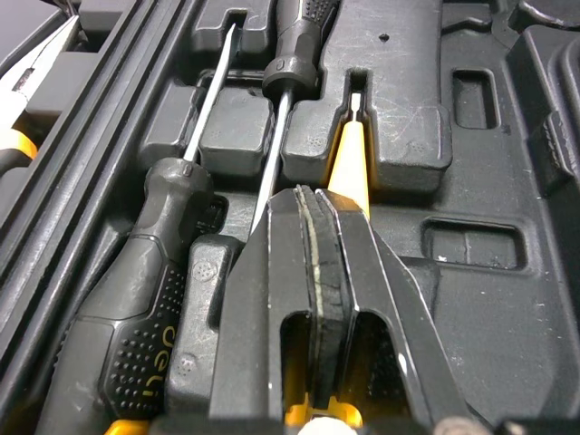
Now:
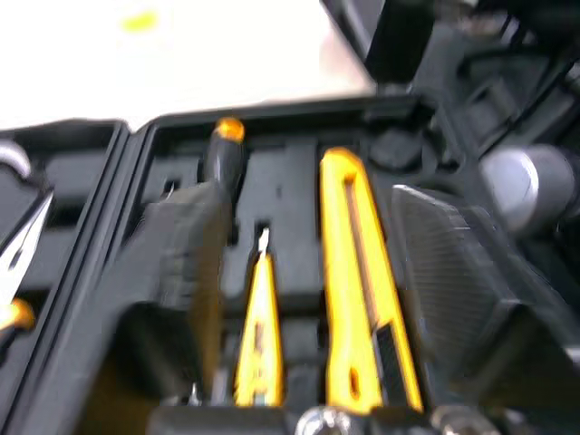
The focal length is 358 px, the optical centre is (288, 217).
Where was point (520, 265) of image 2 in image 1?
on the gripper
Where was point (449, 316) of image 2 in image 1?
on the gripper
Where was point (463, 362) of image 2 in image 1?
on the gripper
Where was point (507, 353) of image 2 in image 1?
on the gripper
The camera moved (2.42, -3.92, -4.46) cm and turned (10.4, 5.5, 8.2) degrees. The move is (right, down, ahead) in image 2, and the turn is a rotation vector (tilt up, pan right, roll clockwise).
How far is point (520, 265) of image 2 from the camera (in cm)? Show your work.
Same point in image 1: it moves with the camera, so can't triangulate
Estimated depth ≈ 6.1 cm
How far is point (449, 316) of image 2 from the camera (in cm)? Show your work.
Same point in image 1: it moves with the camera, so can't triangulate
Estimated depth ≈ 6.8 cm
